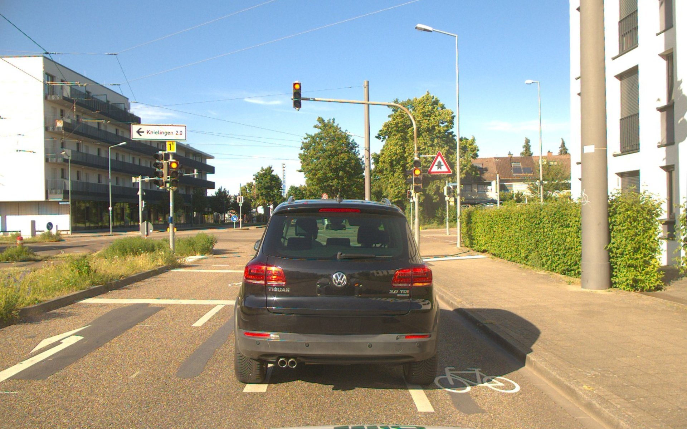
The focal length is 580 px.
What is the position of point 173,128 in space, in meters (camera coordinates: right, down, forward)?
(-5.86, -2.62, 19.26)

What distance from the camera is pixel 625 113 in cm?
1756

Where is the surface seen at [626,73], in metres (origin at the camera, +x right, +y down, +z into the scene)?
(8.39, -3.97, 17.48)

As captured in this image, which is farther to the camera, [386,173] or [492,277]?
[386,173]

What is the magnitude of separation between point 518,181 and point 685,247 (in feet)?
216

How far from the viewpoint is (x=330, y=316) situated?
467 cm

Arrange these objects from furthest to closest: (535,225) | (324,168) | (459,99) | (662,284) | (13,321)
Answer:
(324,168), (459,99), (535,225), (662,284), (13,321)

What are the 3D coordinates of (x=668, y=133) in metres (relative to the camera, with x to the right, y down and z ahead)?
(8.37, -1.93, 15.12)

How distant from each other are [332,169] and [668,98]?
2088 inches

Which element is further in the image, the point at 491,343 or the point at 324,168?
the point at 324,168

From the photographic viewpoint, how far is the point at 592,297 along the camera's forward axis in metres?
9.70

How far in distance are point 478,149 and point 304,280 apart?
48180 mm

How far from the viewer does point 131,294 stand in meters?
10.9

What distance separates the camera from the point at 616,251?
10.8m

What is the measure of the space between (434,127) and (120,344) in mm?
46195

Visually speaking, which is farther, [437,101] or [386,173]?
[386,173]

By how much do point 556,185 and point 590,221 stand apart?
53.5 meters

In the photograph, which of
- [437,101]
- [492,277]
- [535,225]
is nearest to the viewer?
[492,277]

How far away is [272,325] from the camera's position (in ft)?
15.2

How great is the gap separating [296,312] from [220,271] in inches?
439

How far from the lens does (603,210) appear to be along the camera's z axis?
10722 millimetres

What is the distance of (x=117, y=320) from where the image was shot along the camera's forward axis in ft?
26.9

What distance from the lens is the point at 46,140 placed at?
55.7 m
